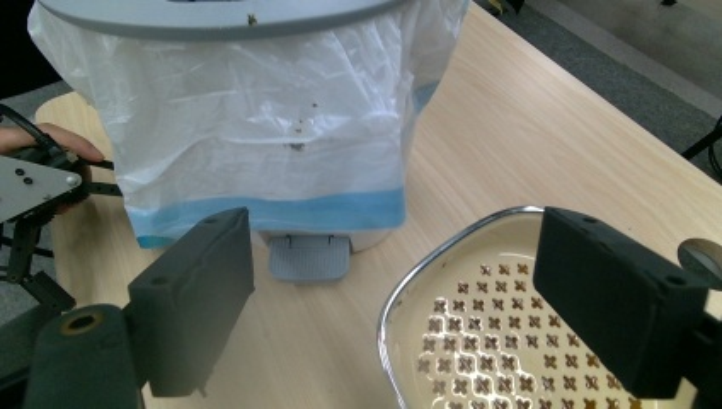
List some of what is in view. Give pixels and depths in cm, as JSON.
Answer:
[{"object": "perforated plate", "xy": [486, 339], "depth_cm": 20.3}]

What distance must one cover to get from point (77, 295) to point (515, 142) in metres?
0.46

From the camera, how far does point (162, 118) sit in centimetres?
15.7

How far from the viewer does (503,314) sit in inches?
8.25

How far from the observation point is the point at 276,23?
0.12 meters

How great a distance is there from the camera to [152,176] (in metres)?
0.17

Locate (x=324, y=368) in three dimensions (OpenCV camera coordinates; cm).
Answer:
(-2.8, 13.1, 29.3)

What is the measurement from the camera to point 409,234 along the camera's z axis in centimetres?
35.1

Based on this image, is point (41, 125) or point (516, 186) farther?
point (516, 186)

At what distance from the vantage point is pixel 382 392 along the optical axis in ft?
0.93

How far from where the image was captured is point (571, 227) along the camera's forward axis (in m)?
0.09

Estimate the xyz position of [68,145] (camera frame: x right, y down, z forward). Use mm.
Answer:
(-234, -47, 295)

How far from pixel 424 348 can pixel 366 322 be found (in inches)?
4.46

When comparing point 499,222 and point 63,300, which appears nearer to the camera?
point 499,222

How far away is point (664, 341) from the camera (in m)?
0.07

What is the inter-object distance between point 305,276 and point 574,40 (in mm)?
1644

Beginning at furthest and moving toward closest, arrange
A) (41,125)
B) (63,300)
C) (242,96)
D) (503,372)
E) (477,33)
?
(477,33) → (63,300) → (41,125) → (503,372) → (242,96)

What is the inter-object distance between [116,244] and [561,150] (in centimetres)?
46.5
